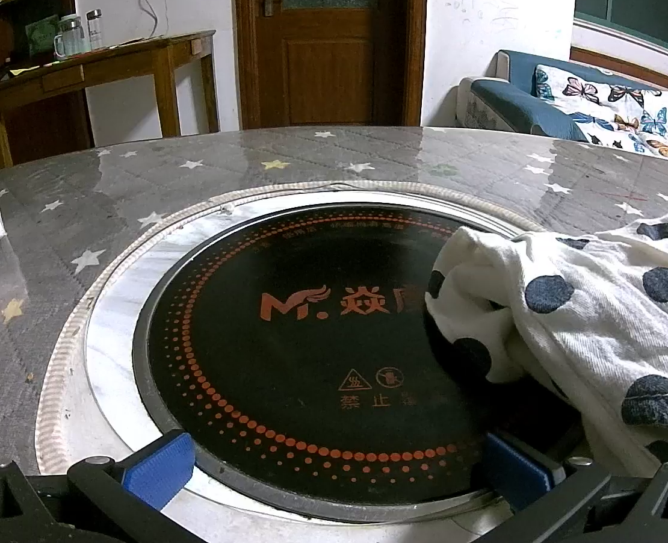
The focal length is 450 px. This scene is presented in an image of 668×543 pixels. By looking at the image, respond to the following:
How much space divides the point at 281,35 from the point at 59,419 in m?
2.23

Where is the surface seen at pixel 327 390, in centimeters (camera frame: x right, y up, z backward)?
(-0.3, -4.6, -17.0)

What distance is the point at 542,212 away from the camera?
0.31m

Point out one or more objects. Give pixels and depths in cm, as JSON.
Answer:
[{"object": "crumpled dotted garment", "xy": [655, 338], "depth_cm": 11.6}]

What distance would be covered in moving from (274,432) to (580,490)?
0.11 m

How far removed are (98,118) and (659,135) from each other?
278.3 cm

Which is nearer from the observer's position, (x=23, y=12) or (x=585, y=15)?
(x=23, y=12)

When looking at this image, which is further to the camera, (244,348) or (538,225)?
(538,225)

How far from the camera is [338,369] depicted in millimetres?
179

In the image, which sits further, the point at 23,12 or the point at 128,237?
the point at 23,12

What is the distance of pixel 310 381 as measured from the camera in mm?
174

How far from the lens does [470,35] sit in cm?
182.9

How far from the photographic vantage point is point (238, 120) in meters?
2.03

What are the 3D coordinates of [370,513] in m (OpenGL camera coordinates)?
(0.011, -0.074, -0.124)

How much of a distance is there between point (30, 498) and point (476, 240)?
0.632 ft

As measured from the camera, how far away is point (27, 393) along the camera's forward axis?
159mm

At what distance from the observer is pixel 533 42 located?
5.996 ft

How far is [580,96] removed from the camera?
1.73m
